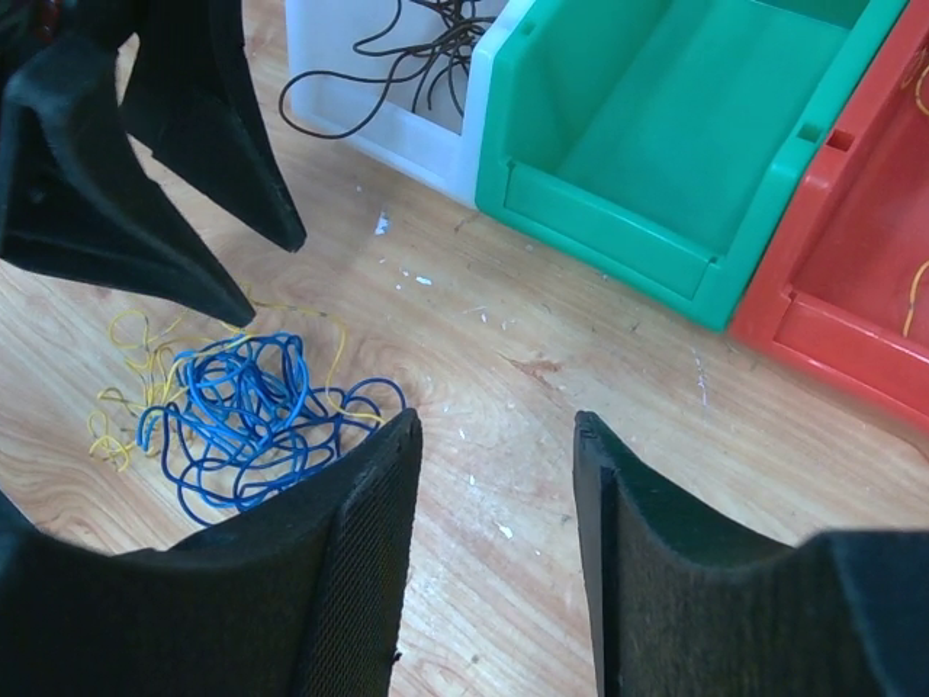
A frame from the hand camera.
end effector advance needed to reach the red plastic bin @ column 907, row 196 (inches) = 5.3
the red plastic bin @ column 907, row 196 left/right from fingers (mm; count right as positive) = 167
